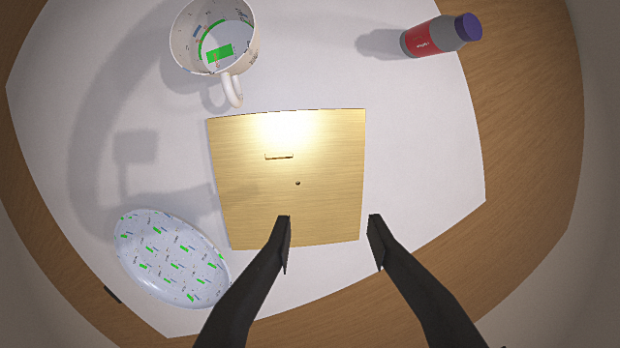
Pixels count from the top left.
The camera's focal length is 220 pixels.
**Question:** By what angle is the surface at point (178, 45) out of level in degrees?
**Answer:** 89

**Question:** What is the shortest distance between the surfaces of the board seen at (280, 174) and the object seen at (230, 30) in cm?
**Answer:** 2.2

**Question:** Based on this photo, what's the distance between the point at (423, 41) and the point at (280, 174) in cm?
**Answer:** 24.4

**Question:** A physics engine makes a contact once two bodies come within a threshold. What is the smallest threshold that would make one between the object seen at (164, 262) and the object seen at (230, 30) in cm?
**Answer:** 17.5

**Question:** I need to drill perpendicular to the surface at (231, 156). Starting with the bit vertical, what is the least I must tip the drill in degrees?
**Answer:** 0

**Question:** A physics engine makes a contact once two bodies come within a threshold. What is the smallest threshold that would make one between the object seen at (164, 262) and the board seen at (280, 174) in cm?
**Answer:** 1.6

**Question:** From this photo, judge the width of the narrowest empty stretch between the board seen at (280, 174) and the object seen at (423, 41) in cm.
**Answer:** 10.3

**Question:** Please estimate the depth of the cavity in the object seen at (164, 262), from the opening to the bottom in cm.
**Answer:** 2.8

